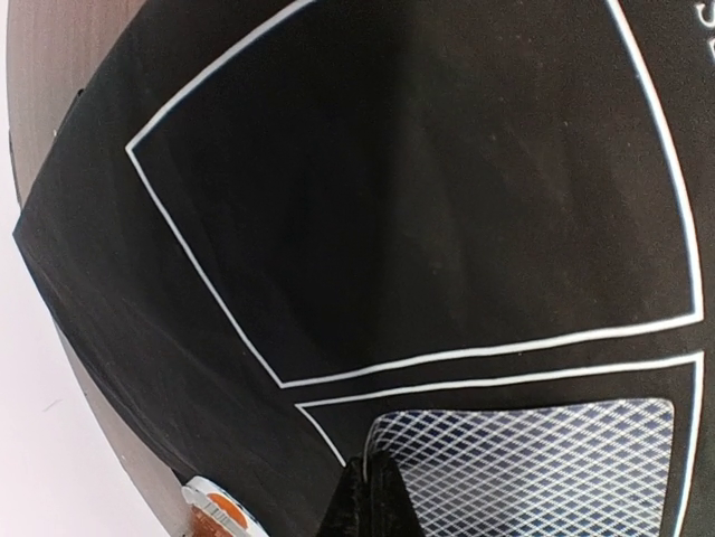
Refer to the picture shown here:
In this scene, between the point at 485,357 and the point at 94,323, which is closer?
the point at 485,357

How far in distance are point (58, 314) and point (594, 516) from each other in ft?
0.72

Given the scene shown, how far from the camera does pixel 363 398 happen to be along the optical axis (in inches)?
3.38

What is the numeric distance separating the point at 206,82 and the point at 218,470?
0.506 feet

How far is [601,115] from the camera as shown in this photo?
0.04 meters

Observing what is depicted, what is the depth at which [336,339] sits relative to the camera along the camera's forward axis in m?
0.08

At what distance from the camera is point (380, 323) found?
0.07m

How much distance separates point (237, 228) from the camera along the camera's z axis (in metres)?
0.07

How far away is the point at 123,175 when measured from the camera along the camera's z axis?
3.13 inches

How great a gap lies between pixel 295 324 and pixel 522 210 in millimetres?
52

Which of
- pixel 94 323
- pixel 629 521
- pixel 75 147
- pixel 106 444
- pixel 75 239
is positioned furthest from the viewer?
pixel 106 444

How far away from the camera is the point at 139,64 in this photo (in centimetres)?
6.3

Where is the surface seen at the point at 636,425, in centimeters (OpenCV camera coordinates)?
(5.1, 2.8, 5.6)

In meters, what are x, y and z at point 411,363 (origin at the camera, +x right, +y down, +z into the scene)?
(0.009, 0.017, 0.075)

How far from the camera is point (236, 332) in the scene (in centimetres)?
8.9

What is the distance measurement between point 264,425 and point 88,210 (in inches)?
3.43

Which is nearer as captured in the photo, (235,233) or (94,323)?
(235,233)

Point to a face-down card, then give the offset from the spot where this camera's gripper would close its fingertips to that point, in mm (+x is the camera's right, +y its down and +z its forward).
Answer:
(536, 470), offset (36, -10, -24)
